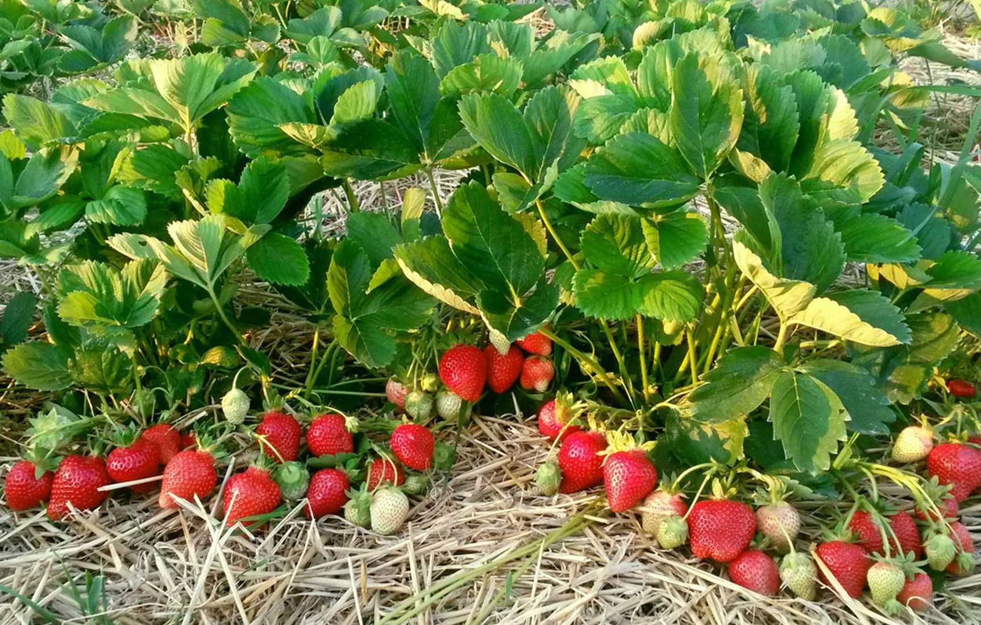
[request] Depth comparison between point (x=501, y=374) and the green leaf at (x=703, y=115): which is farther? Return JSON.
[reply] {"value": "point (x=501, y=374)"}
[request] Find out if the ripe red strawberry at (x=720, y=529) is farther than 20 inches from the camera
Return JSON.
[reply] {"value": true}
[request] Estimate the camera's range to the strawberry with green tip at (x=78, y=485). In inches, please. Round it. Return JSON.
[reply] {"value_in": 33}
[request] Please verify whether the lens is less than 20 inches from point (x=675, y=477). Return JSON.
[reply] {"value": false}
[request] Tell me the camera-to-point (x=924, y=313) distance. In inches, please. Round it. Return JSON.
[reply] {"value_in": 33}
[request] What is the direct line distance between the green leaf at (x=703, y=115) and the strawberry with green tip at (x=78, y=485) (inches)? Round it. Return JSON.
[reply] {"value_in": 17}
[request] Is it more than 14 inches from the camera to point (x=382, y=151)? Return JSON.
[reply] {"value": true}
